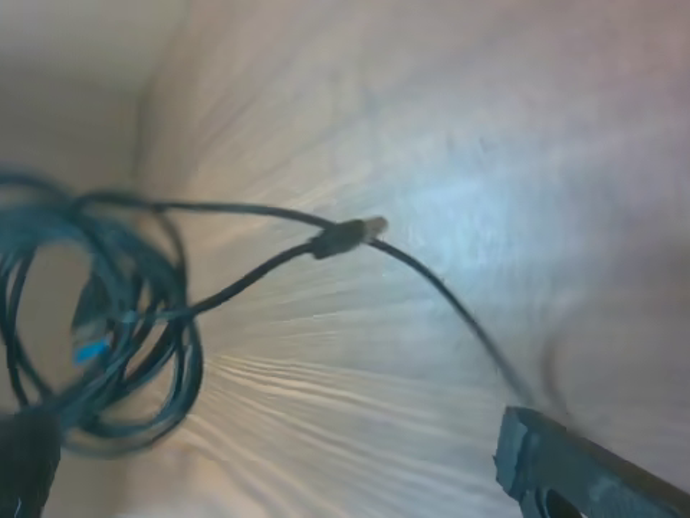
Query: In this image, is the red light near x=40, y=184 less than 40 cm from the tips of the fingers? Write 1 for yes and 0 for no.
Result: I can't see the red light here.
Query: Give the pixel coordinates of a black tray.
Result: I can't spot any black tray.
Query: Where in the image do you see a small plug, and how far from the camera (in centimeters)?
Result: x=357, y=230, 31.9 cm
